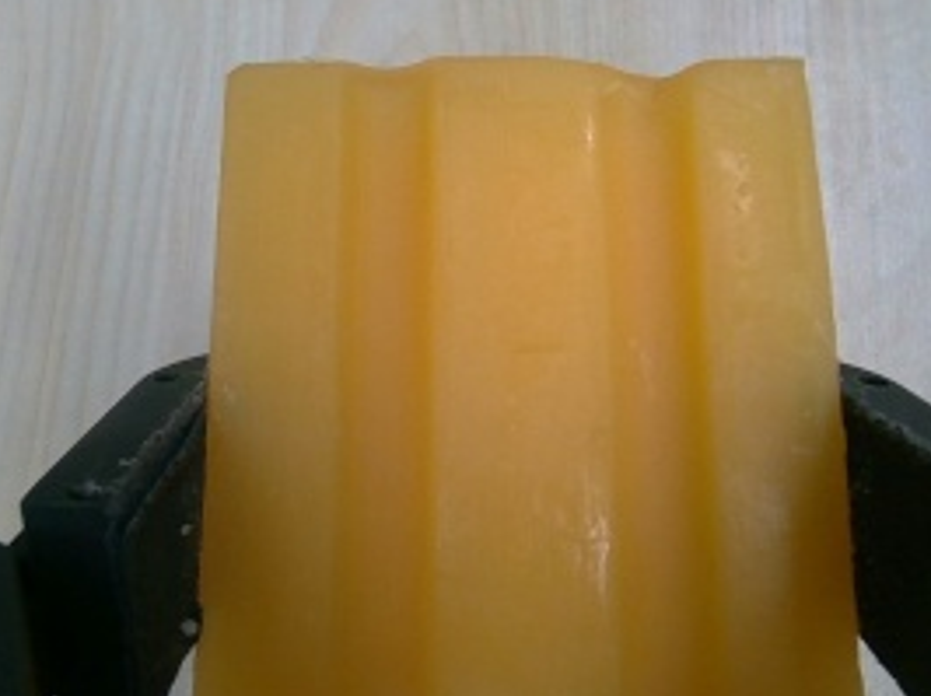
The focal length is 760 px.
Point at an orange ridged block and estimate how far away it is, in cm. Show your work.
Position in the image: (530, 557)
Edge pixels: (211, 416), (838, 416)
Apparent size = 838 - 211 = 627 px
True size ≈ 6.5 cm
Depth = focal length × true size / apparent size = 760 × 6.5 / 627 = 7.9 cm
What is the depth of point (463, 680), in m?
0.07
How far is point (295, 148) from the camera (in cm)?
8.3
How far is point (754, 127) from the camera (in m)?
0.08
